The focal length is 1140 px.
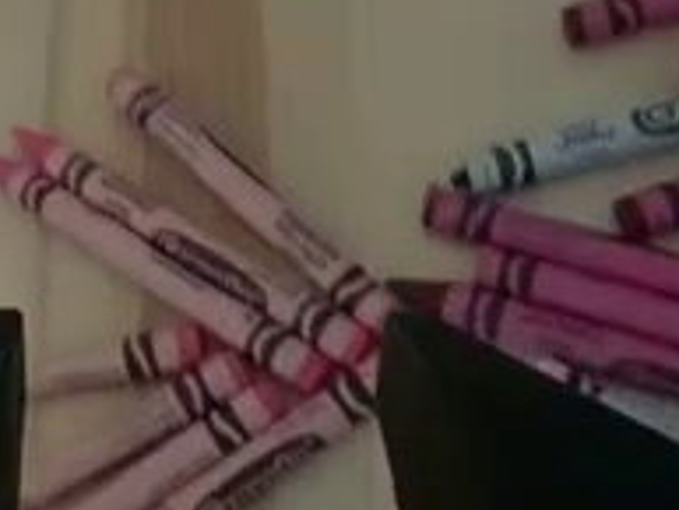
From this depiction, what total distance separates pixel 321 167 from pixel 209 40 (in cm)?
4.1

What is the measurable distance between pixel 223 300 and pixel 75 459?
1.72 inches

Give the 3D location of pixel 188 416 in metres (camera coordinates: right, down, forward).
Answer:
(-0.031, 0.032, 0.227)

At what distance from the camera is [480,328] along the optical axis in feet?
0.735

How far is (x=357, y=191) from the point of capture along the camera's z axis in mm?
239

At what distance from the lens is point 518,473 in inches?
3.30

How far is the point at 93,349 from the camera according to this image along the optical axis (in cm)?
23.5

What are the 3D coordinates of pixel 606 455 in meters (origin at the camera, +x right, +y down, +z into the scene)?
(0.017, 0.013, 0.081)

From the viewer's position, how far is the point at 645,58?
0.787ft

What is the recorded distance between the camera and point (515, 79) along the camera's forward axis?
9.53 inches

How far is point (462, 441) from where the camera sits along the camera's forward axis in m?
0.092

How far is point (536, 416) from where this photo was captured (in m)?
0.087

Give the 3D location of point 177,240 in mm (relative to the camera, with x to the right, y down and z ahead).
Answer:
(-34, -3, 236)

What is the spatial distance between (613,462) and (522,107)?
6.56 inches

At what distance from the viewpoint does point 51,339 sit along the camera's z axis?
238 mm

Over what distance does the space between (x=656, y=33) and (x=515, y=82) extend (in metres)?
0.029
